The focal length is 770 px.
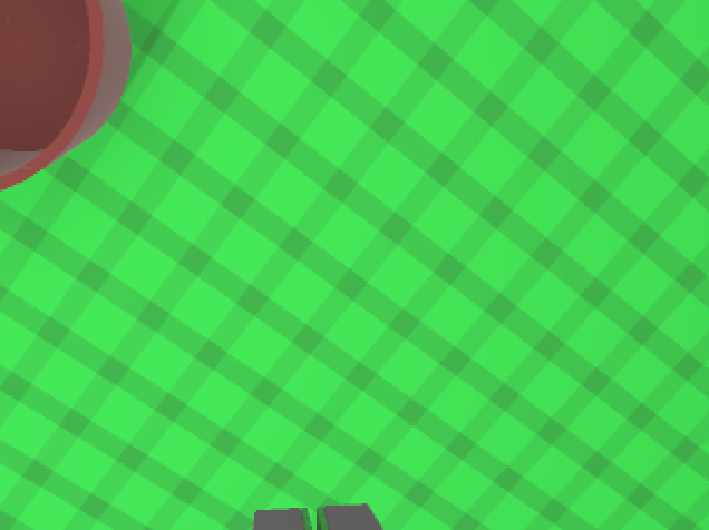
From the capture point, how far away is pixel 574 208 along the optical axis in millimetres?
296

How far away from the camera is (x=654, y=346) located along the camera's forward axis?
31.6 centimetres

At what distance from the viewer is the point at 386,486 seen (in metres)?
0.308

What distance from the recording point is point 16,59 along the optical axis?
0.786 ft
